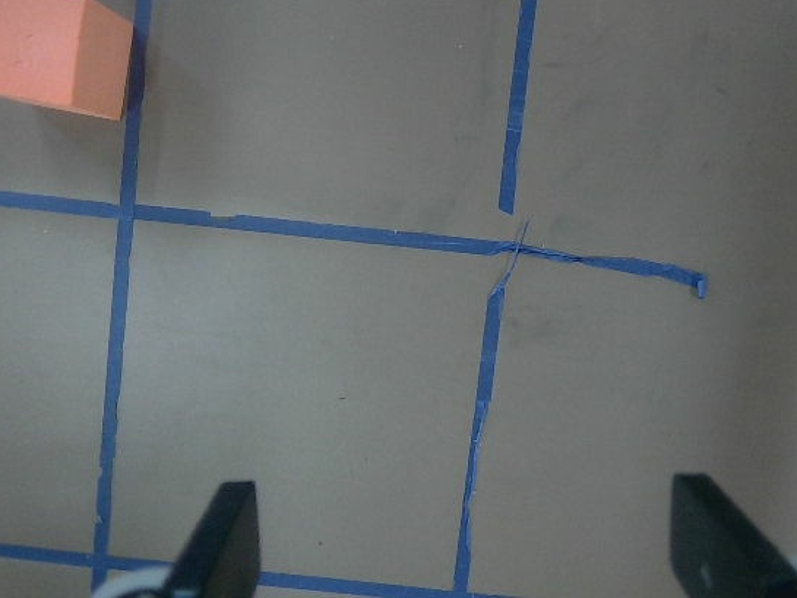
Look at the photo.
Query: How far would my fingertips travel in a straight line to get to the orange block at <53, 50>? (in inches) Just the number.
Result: 13.2
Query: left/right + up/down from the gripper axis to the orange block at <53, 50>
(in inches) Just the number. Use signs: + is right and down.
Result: -8.2, -5.7
